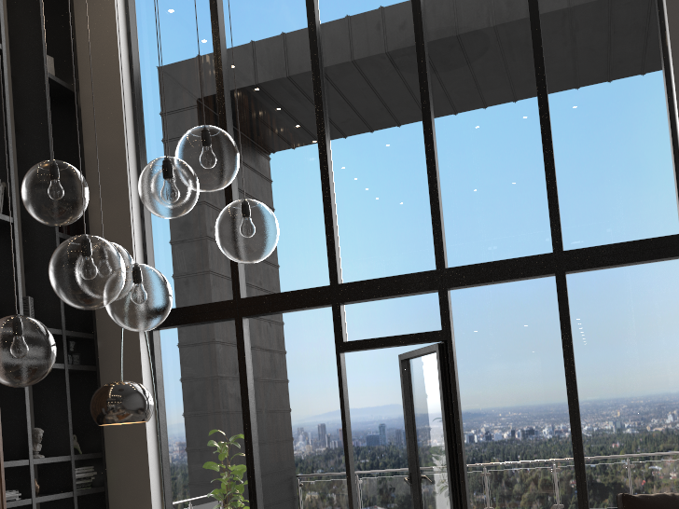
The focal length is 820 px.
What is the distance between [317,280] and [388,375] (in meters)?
17.9

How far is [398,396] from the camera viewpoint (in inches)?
945

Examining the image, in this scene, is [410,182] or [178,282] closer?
[410,182]

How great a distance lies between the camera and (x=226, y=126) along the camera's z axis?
7103 millimetres

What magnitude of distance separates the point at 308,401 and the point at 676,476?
9.16 feet

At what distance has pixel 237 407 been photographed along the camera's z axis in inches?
266

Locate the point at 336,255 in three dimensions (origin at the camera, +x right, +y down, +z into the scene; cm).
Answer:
(-3, 2, 661)

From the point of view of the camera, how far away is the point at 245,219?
116 inches

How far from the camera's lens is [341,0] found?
23.2ft

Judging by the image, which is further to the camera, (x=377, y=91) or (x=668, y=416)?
(x=377, y=91)

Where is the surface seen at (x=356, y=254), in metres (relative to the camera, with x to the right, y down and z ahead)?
(0.14, 0.00, 6.67)

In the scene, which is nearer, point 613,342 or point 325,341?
point 613,342

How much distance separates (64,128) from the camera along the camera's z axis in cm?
736

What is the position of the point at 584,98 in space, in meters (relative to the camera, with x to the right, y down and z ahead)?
(1.78, -1.11, 6.34)

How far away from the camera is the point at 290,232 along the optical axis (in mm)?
6877

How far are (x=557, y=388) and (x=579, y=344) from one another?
1.17 ft

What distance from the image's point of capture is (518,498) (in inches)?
234

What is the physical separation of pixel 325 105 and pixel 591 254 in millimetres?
2441

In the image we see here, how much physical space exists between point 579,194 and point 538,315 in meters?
0.93

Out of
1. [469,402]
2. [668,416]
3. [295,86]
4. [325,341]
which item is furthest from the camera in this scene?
[295,86]

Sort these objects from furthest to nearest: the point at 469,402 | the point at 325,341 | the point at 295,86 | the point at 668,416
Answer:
the point at 295,86 → the point at 325,341 → the point at 469,402 → the point at 668,416

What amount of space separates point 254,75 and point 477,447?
3618 millimetres

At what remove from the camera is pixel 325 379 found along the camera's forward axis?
6.56 meters
